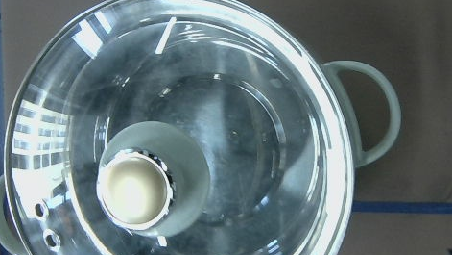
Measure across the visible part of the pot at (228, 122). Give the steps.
Physical size ≈ 25.1 cm
Opposite edges: (19, 90), (339, 245)
Size in pixels = √((339 - 19)² + (245 - 90)²) = 356 px
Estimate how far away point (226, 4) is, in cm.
29.9
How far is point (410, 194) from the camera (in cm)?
41.5
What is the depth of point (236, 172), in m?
0.390
